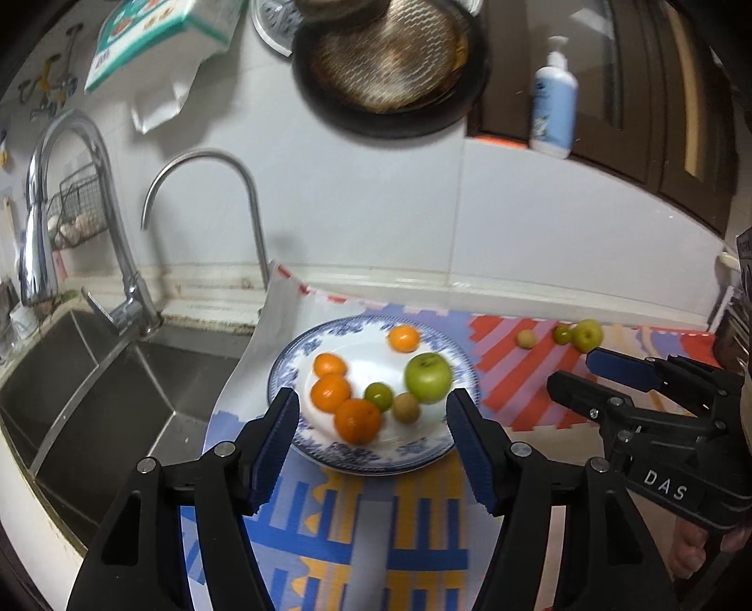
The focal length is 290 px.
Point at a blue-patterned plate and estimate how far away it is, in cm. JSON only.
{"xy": [400, 448], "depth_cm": 22.9}
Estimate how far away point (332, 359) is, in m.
0.29
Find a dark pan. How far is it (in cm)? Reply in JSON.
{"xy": [442, 106], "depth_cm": 23.8}
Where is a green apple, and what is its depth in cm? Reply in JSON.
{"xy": [426, 372], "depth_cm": 25.8}
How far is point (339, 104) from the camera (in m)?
0.25
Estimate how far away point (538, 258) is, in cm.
35.1
